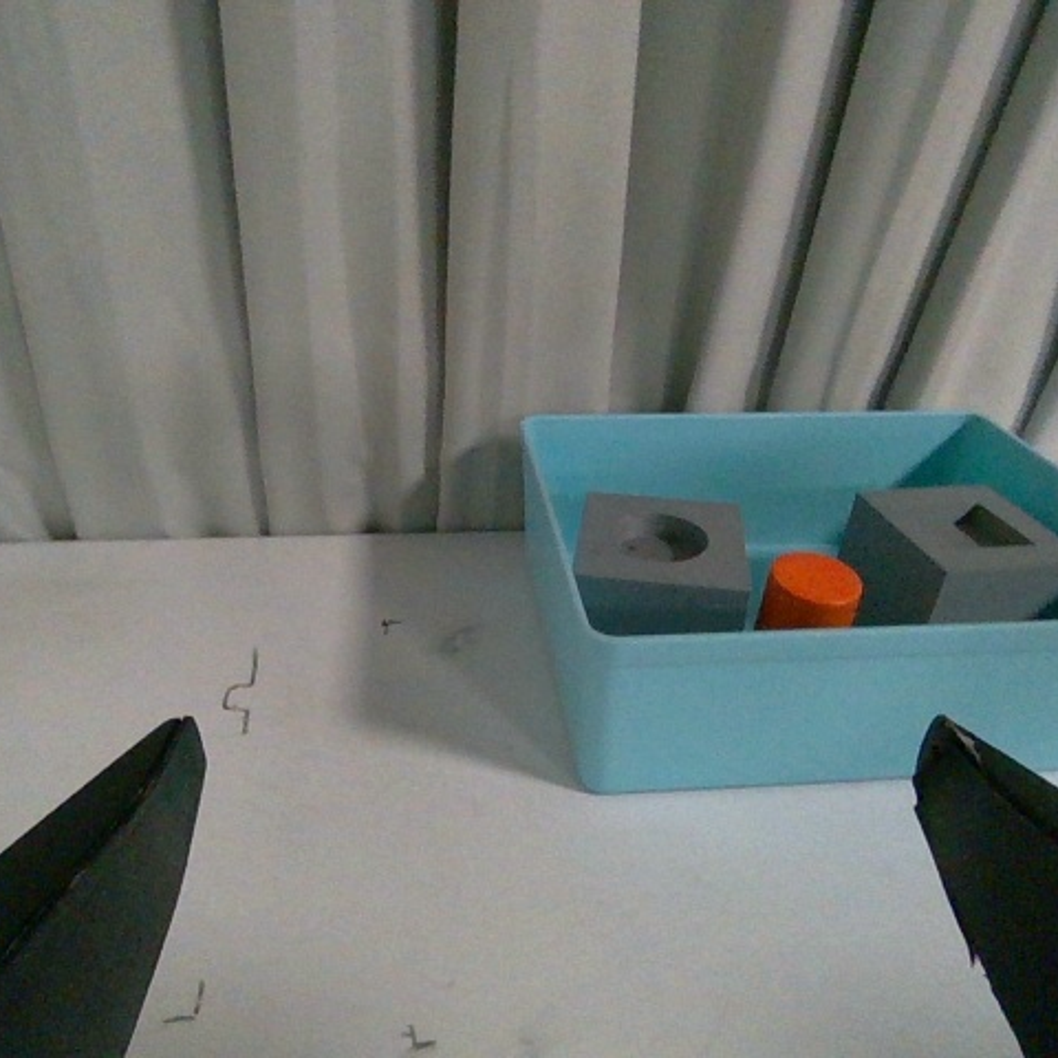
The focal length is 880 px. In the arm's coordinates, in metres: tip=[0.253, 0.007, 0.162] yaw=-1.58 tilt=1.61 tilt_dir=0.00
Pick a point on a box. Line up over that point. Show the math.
Box: at (816, 695)
Where the gripper would land: below the picture
Gap right in the picture ≈ 0.154 m
Gap up in the picture ≈ 0.233 m
Picture right, in the arm's axes = (cos(yaw), sin(yaw)) = (cos(-1.58), sin(-1.58)) = (-0.009, -1.000)
Picture up, in the arm's axes = (-sin(yaw), cos(yaw)) = (1.000, -0.009)
Move = gap right × picture right + gap up × picture up = 0.154 × (-0.009, -1.000) + 0.233 × (1.000, -0.009) = (0.232, -0.156) m
New position = tip + move = (0.253, 0.007) + (0.232, -0.156) = (0.485, -0.149) m
Length of the move = √(0.232² + (-0.156)²) = 0.280 m
Lined up before the move (within 0.02 m)? 0.280 ≥ 0.02, so no
